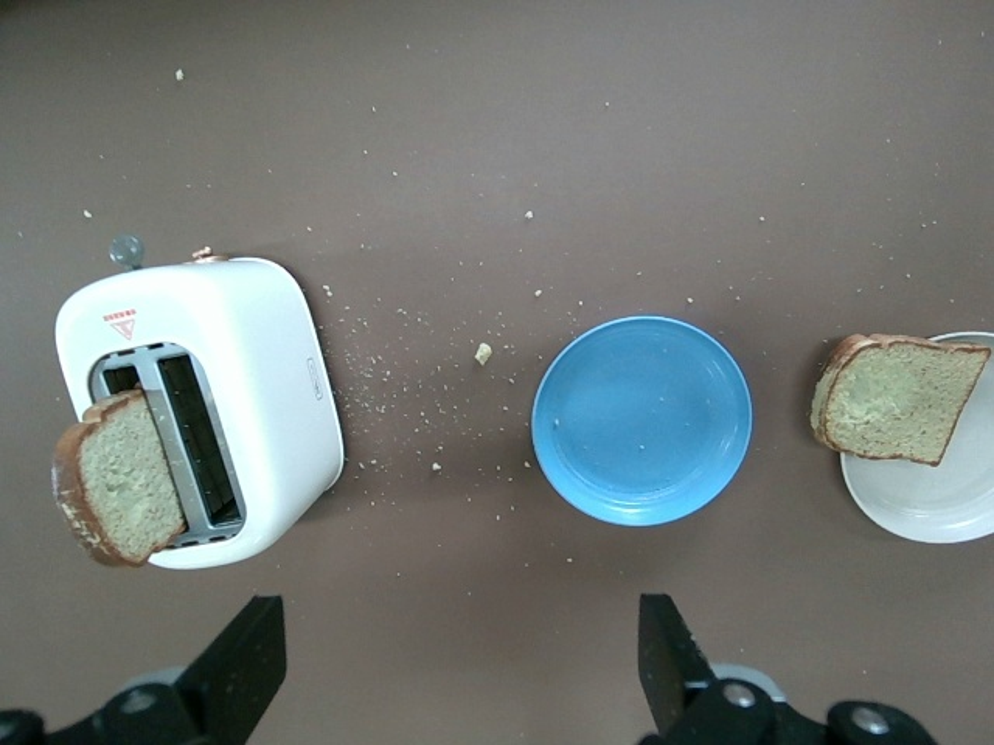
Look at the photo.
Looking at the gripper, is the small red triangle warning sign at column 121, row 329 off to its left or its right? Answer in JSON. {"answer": "left"}
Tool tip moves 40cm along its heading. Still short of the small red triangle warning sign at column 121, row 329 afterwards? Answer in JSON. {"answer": false}
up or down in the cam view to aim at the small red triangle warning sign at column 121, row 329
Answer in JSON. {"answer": "up"}
